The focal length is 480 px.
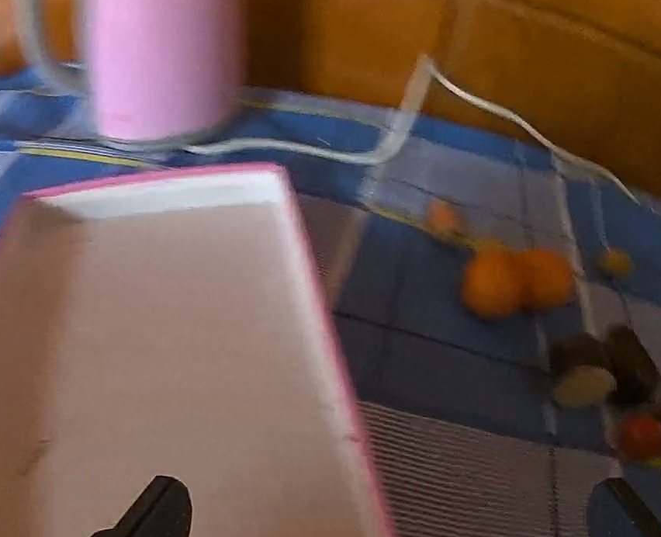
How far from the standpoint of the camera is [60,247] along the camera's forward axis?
11.21 inches

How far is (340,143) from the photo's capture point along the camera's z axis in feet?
1.393

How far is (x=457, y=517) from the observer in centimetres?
17.7

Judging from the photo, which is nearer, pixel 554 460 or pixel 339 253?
pixel 554 460

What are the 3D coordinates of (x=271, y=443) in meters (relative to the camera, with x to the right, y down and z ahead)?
(-0.027, 0.074, 0.195)

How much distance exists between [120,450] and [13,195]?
279mm

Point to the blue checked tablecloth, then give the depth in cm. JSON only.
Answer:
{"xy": [470, 521], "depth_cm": 17.7}

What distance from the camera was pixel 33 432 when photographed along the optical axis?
0.604 ft

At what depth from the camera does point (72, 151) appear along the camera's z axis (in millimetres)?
385

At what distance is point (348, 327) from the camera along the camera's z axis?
257 millimetres

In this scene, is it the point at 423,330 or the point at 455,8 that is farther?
the point at 455,8

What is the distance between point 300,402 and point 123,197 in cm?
19.5

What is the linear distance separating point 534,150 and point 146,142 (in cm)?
38.0

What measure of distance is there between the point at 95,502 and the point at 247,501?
0.219ft

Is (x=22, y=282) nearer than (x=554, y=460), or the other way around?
(x=554, y=460)

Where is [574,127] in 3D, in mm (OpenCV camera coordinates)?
(273, -172, 482)

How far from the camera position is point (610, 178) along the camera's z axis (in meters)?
0.446

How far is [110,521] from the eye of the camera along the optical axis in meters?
0.159
